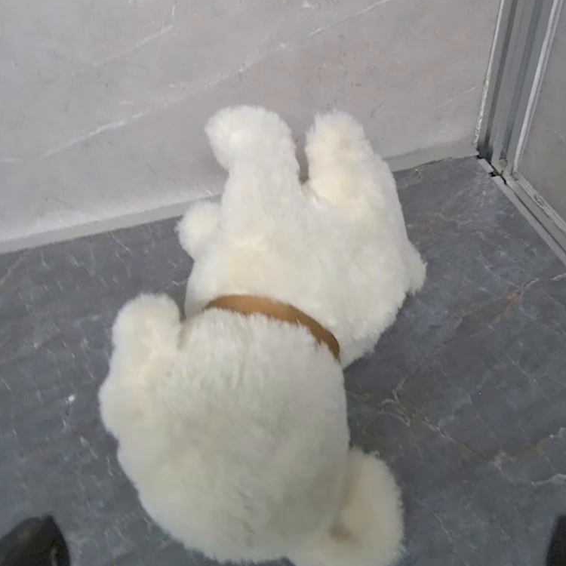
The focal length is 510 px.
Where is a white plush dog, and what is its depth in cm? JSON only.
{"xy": [263, 395], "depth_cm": 21.9}
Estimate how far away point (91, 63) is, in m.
0.39
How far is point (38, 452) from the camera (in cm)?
30.7
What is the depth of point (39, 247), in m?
0.43
